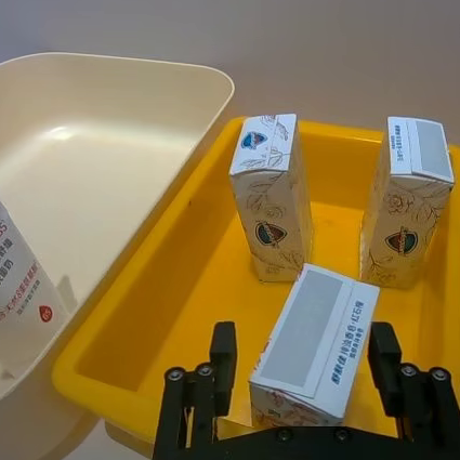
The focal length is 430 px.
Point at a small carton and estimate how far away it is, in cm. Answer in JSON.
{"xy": [414, 178], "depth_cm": 23.1}
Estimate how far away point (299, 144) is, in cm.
27.8
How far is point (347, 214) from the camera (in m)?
0.356
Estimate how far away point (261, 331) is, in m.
0.283
